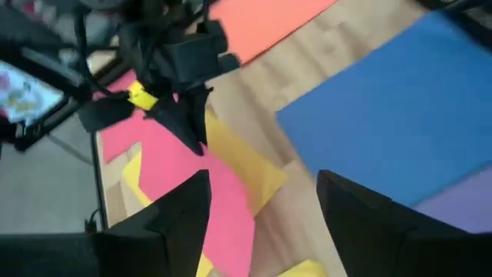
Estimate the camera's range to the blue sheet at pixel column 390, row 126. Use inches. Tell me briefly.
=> About 15.0 in.
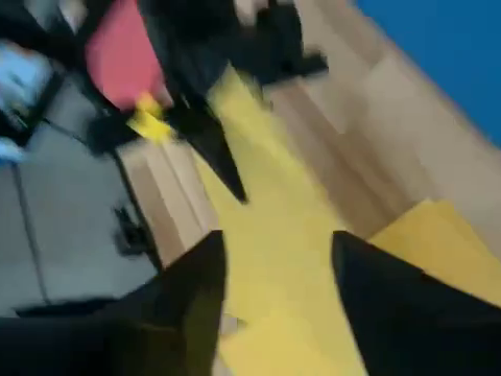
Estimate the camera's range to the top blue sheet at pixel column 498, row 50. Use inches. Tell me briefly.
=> About 11.6 in.
